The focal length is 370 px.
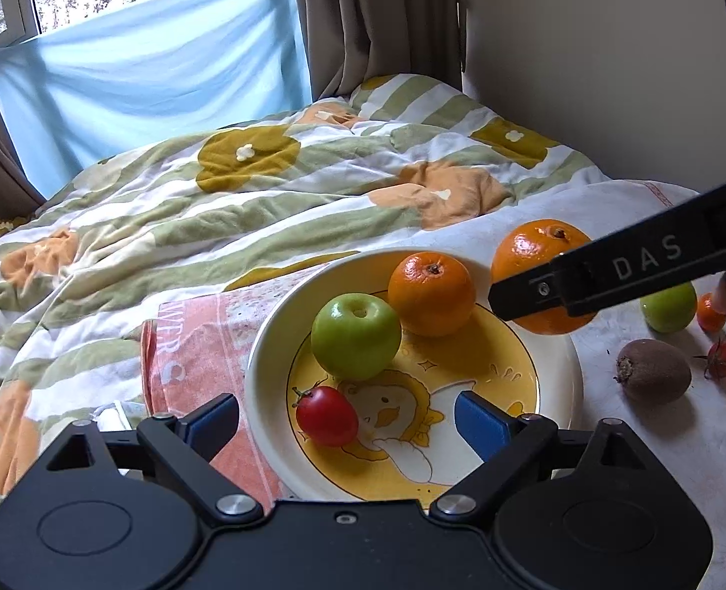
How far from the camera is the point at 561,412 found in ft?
0.60

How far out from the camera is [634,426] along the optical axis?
0.20 metres

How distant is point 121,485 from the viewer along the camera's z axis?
56 mm

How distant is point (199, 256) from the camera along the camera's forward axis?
64.6 cm

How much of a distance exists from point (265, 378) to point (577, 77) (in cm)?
120.3

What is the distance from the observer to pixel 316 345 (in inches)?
8.19

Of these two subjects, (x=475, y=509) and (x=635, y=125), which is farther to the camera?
(x=635, y=125)

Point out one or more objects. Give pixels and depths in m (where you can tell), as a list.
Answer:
- cream plate (272,366): 0.221 m
- cherry tomato (721,360)
- kiwi (652,370): 0.189 m
- flowered quilt (252,201): 0.714 m
- pink towel (192,331): 0.272 m
- red tomato (327,415): 0.191 m

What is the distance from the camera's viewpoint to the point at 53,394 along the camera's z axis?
441mm

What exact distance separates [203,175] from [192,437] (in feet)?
2.78

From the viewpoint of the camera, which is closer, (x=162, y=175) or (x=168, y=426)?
(x=168, y=426)

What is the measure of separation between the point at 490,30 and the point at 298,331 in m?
1.39

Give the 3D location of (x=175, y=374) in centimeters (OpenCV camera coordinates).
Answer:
(-13.4, 5.6, 23.9)

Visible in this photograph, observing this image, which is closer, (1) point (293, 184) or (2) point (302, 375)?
(2) point (302, 375)

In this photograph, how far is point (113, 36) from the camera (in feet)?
2.73

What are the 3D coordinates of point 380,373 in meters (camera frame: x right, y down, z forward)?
(0.011, 0.050, 0.234)

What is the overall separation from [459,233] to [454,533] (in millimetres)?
319

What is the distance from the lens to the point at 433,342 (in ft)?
0.82
